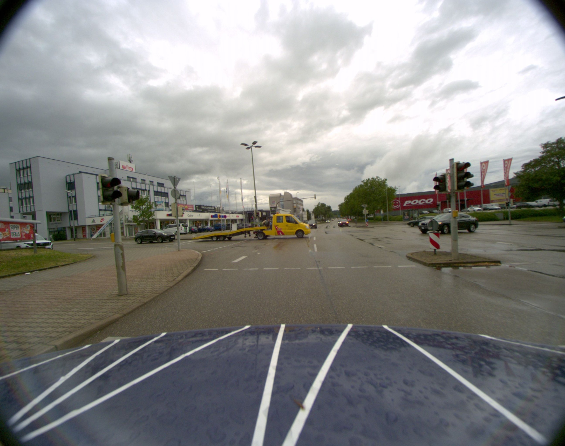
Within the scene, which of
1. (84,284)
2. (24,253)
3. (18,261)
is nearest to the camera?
(84,284)

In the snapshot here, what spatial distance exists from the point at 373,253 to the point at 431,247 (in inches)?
88.6

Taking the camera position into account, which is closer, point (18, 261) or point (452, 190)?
point (452, 190)

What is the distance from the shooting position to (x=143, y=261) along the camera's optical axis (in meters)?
9.46

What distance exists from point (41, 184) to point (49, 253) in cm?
4555

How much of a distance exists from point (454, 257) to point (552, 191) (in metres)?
31.7

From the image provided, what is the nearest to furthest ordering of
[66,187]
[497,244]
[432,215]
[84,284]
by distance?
[84,284], [497,244], [432,215], [66,187]

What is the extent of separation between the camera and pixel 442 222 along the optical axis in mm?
15385

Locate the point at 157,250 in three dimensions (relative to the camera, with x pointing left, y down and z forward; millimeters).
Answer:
(8907, 1791, 13956)

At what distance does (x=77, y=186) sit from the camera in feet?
137

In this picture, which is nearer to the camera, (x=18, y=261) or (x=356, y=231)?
(x=18, y=261)

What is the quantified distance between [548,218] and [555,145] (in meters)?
8.90

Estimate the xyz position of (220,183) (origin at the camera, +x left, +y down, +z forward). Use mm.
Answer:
(10959, -7209, 34543)

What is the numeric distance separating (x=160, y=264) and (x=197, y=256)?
2306mm

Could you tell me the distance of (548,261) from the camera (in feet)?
20.4

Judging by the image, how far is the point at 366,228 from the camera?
26.7 meters

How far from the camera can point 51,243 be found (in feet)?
55.6

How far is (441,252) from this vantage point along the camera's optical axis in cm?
821

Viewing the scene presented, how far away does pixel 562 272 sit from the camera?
16.8 feet

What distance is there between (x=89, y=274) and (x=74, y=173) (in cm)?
5500

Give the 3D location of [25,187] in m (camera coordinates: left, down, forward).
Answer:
(52.76, -7.64, 40.60)

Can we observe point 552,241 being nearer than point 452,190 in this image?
No

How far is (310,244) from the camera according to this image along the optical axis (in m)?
13.3
